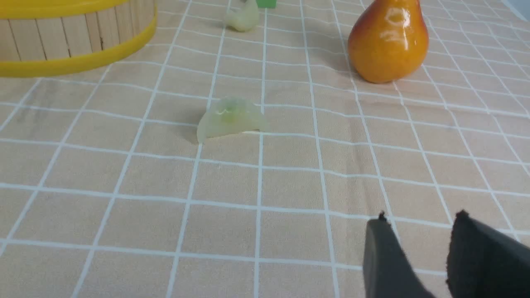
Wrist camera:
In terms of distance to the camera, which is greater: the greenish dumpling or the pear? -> pear
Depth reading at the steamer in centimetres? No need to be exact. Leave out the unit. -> 32
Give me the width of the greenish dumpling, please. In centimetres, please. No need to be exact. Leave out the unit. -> 3
